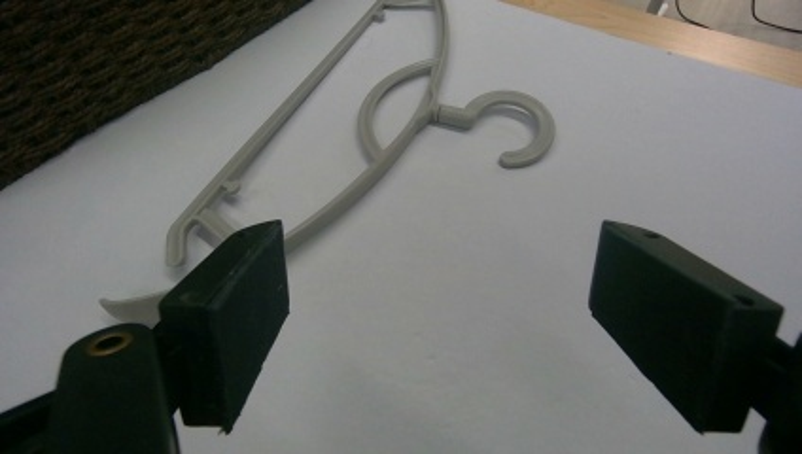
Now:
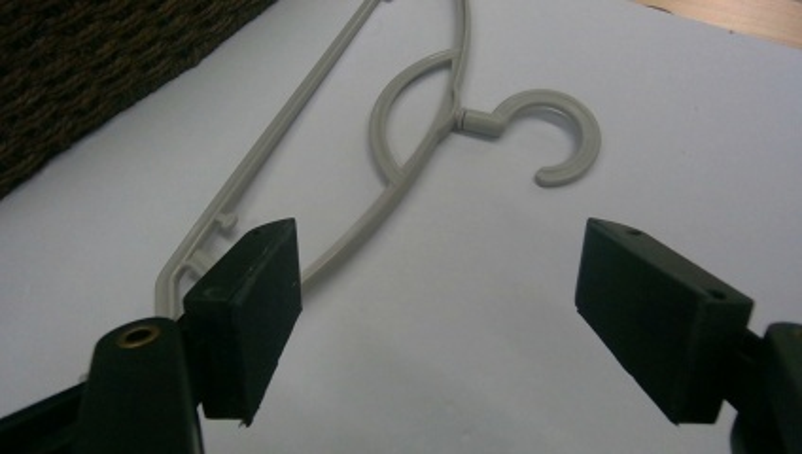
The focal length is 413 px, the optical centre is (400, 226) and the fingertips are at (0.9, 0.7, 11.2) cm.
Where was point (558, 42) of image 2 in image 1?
[523, 55]
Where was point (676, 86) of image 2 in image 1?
[621, 92]
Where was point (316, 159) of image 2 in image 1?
[312, 143]
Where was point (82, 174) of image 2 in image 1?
[104, 152]
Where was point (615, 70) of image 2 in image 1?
[570, 78]
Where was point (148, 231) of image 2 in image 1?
[162, 195]
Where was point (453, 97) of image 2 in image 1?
[431, 96]
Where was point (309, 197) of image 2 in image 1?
[304, 172]
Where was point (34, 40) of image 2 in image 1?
[78, 35]
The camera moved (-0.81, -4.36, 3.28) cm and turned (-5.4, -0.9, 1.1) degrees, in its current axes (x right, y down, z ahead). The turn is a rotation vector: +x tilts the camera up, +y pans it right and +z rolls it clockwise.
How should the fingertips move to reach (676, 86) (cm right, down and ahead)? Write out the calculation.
Match in image 1: (621, 92)
Lens distortion: small
Without the rotation = (621, 92) rotated by (5.4, 0.9, -1.1) degrees = (635, 42)
Parallax in y = 42 - 86 = -44 px
Pixels from centre = 42 - 226 = -184 px
Depth = (focal length * move down - pixels from centre * move ahead) / parallax = (413 * (-4.36) - (-184) * 3.28) / (-44) = (-1800.68 - (-603.52)) / (-44) = -1197.16 / (-44) = 27.2 cm
Right of the camera ≈ 18.4 cm
Down from the camera ≈ -9.4 cm
From the fingertips = (right, down, depth) - fingertips = (18.4, -9.4, 27.2) - (0.9, 0.7, 11.2) = (17.5, -10.1, 16.0) cm
Between the fingers? no
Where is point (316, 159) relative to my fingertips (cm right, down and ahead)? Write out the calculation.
Match in image 1: (312, 143)
Lens distortion: small
Without the rotation = (312, 143) rotated by (5.4, 0.9, -1.1) degrees = (315, 104)
Parallax in y = 104 - 159 = -55 px
Pixels from centre = 104 - 226 = -122 px
Depth = (focal length * move down - pixels from centre * move ahead) / parallax = (413 * (-4.36) - (-122) * 3.28) / (-55) = (-1800.68 - (-400.16)) / (-55) = -1400.52 / (-55) = 25.5 cm
Right of the camera = (x - centre x) * depth / focal length = (316 - 400) * 25.5 / 413 = -5.2 cm
Down from the camera = (y - centre y) * depth / focal length = (159 - 226) * 25.5 / 413 = -4.1 cm
From the fingertips = (right, down, depth) - fingertips = (-5.2, -4.1, 25.5) - (0.9, 0.7, 11.2) = (-6.1, -4.8, 14.3) cm
Between the fingers? no
